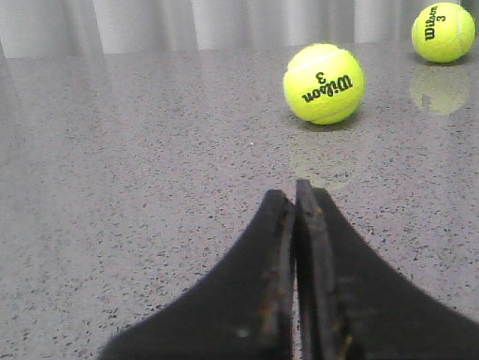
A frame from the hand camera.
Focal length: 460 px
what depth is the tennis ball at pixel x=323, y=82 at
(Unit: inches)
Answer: About 14.2 in
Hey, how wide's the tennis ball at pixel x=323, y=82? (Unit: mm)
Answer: About 64 mm
